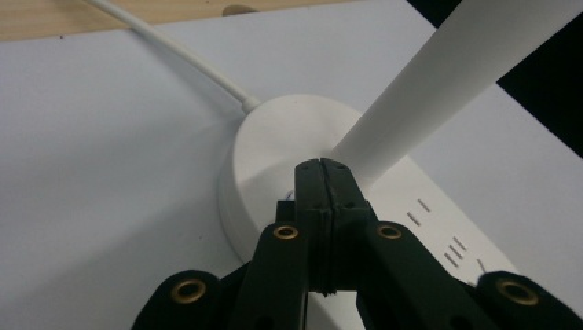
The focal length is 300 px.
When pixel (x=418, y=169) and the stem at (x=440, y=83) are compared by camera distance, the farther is pixel (x=418, y=169).
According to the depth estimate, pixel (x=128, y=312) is 0.103 m from the camera.
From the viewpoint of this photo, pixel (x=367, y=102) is 0.231 m away.
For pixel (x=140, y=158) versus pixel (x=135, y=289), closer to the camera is pixel (x=135, y=289).
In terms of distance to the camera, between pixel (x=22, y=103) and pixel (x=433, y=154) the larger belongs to pixel (x=433, y=154).
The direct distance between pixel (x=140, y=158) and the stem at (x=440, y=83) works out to 0.123 m.
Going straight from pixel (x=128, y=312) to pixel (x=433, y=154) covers 0.217 m.
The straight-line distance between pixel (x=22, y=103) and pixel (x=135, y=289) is 0.094 m.
